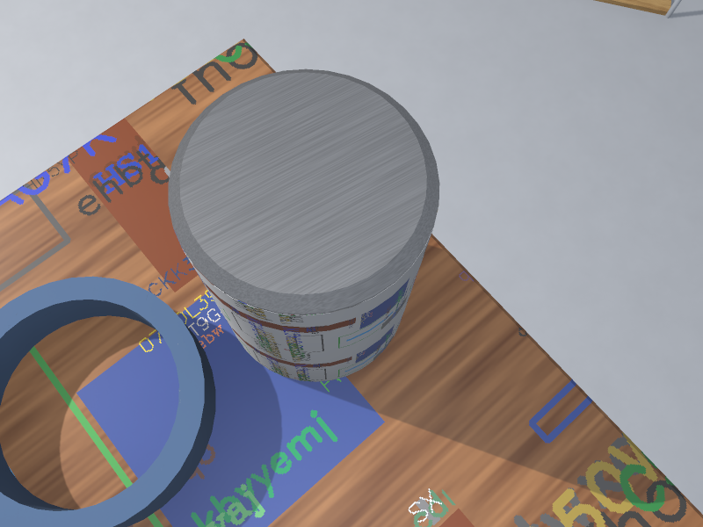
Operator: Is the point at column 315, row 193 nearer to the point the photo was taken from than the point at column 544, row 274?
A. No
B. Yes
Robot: B. Yes
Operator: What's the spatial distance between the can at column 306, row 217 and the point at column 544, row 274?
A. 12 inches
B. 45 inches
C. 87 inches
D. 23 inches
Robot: B. 45 inches
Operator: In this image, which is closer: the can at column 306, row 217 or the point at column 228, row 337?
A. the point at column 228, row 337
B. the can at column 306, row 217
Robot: B. the can at column 306, row 217
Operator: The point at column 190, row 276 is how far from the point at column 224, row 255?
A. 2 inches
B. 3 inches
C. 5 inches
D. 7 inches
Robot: C. 5 inches
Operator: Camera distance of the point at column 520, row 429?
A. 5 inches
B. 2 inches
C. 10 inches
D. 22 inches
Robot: C. 10 inches
